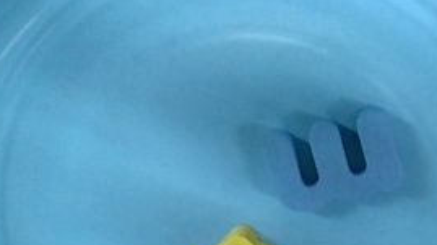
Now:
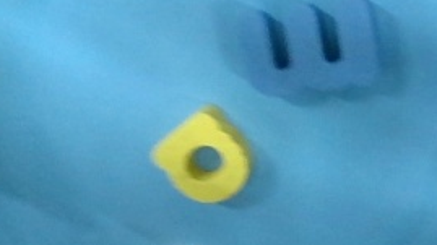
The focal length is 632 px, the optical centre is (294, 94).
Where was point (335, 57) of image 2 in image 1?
[359, 169]
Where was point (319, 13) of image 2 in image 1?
[340, 129]
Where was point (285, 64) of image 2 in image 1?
[312, 180]
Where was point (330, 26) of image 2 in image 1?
[352, 140]
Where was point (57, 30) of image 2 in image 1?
[84, 168]
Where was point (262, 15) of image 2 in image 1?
[286, 136]
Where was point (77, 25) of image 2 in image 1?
[103, 162]
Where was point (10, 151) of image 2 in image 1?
out of view
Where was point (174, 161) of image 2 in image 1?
out of view
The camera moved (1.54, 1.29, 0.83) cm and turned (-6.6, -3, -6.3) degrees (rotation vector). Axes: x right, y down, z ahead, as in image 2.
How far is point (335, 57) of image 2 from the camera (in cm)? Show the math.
Match in image 1: (359, 169)
Lens distortion: small
Corrected for the turn = (359, 169) rotated by (6.6, 3, 6.3) degrees = (387, 105)
Disparity in x = 387 - 335 = 52 px
Pixels from centre = 387 - 294 = 93 px
Depth = (focal length * move right - pixels from centre * move ahead) / disparity = (632 * 1.54 - 93 * 0.83) / 52 = (973.28 - 77.19) / 52 = 896.09 / 52 = 17.2 cm
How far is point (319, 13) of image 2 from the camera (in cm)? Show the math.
Match in image 1: (340, 129)
Lens distortion: small
Corrected for the turn = (340, 129) rotated by (6.6, 3, 6.3) degrees = (373, 63)
Disparity in x = 373 - 319 = 54 px
Pixels from centre = 373 - 294 = 79 px
Depth = (focal length * move right - pixels from centre * move ahead) / disparity = (632 * 1.54 - 79 * 0.83) / 54 = (973.28 - 65.57) / 54 = 907.71 / 54 = 16.8 cm
